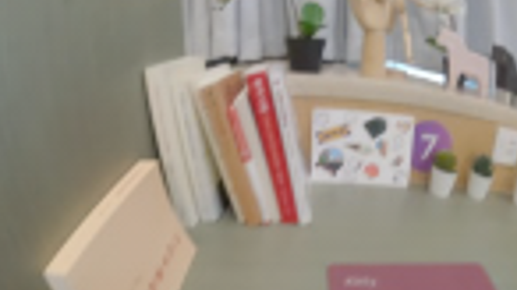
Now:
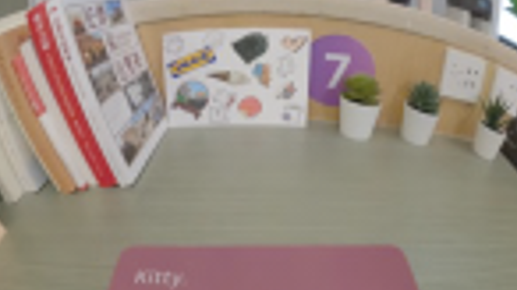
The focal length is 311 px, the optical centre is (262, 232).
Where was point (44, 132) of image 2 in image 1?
[246, 175]
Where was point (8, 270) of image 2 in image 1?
[220, 279]
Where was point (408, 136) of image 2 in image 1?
[472, 193]
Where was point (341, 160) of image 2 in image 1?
[437, 212]
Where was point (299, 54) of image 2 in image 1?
[406, 135]
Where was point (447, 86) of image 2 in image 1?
[497, 155]
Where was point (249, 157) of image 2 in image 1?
[380, 208]
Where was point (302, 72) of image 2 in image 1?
[408, 147]
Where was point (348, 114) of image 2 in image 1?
[436, 179]
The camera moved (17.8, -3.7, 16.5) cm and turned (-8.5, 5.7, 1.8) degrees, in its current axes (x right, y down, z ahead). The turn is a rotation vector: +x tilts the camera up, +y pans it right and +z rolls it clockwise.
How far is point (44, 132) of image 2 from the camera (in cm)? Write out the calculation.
Match in image 1: (246, 175)
Lens distortion: too large to triangulate
Depth by eye: about 27.6 cm
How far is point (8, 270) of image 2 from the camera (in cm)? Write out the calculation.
Match in image 1: (220, 279)
Lens distortion: too large to triangulate
Depth by eye: about 24.8 cm
